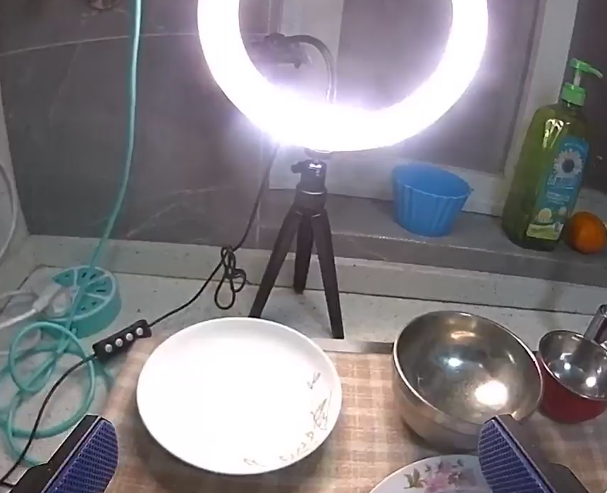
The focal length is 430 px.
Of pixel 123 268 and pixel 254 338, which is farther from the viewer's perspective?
pixel 123 268

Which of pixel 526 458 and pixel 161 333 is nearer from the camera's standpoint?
pixel 526 458

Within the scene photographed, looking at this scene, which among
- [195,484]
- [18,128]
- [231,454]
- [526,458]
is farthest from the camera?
[18,128]

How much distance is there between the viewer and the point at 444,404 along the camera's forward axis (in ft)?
1.173

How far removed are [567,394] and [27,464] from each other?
20.56 inches

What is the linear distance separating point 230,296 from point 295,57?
0.308m

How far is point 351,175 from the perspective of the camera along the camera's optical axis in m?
0.636

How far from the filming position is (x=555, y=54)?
0.521 m

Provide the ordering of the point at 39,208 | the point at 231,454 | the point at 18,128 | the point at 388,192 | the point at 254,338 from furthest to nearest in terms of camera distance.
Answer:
the point at 388,192 → the point at 39,208 → the point at 18,128 → the point at 254,338 → the point at 231,454

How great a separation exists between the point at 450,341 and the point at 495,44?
17.25 inches

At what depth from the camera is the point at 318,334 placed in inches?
20.12

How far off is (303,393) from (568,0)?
2.115 ft

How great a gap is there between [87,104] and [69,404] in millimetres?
349

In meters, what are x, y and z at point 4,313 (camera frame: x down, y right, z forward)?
(0.079, -0.401, 0.476)

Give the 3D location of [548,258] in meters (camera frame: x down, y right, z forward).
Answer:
(0.010, 0.357, 0.563)

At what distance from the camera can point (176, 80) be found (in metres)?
0.459

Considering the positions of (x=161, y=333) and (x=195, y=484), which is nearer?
(x=195, y=484)

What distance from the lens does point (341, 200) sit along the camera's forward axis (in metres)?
0.632

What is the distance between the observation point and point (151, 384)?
0.350m

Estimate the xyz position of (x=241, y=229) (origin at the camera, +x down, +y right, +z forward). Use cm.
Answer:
(-2.2, -8.0, 55.5)

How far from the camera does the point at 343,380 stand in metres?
0.412

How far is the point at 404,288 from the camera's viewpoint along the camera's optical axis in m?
0.578

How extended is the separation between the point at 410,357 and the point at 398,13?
0.450 metres
